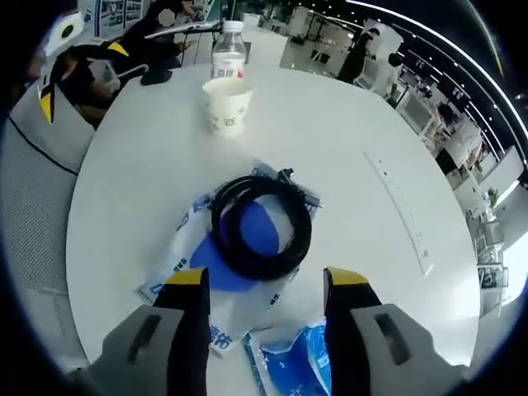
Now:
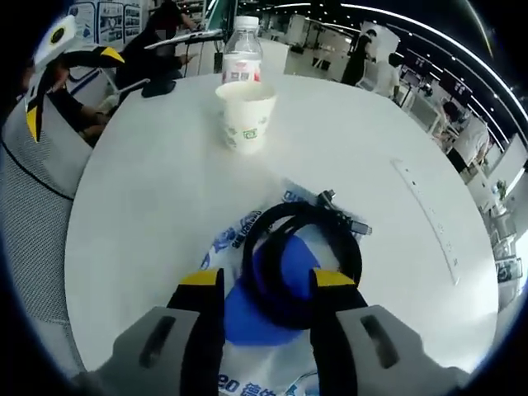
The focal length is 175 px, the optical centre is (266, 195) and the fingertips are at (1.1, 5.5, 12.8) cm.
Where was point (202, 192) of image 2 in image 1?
[187, 167]
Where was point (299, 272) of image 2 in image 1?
[258, 232]
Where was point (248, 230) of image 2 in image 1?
[220, 196]
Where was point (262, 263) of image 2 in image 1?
[229, 221]
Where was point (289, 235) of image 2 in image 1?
[250, 201]
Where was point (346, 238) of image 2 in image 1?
[300, 208]
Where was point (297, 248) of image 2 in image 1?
[258, 213]
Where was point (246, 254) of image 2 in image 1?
[215, 213]
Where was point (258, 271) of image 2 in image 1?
[225, 228]
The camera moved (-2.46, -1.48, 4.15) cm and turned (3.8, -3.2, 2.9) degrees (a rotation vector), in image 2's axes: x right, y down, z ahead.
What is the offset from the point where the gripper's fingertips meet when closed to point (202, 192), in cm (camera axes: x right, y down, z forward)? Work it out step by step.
Same point in image 1: (187, 167)
Lens distortion: small
Corrected for the turn = (187, 167) rotated by (-3.8, 3.2, -2.9) degrees = (198, 183)
Shift in y = 183 - 192 = -9 px, too small to triangulate
Depth ≈ 18.6 cm
Right of the camera ≈ -7.2 cm
Down from the camera ≈ -0.3 cm
From the fingertips = (right, down, depth) - fingertips = (-7.2, -0.3, 18.6) - (1.1, 5.5, 12.8) = (-8.3, -5.8, 5.8) cm
Is that point where the fingertips would close? no
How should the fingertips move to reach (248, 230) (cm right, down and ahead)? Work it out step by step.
Same point in image 1: (220, 196)
Lens distortion: small
Corrected for the turn = (220, 196) rotated by (-3.8, 3.2, -2.9) degrees = (231, 210)
Shift in y = 210 - 230 = -20 px
Pixels from centre = 210 - 195 = 15 px
Depth = (focal length · move down - pixels from centre · move ahead) / shift = (175 · (-1.48) - 15 · 4.15) / (-20) = (-259 - 62.25) / (-20) = -321.25 / (-20) = 16.1 cm
Right of the camera = (x - centre x) · depth / focal length = (248 - 266) · 16.1 / 175 = -1.7 cm
Down from the camera = (y - centre y) · depth / focal length = (230 - 195) · 16.1 / 175 = 3.2 cm
From the fingertips = (right, down, depth) - fingertips = (-1.7, 3.2, 16.1) - (1.1, 5.5, 12.8) = (-2.8, -2.3, 3.3) cm
Is that point where the fingertips would close? no
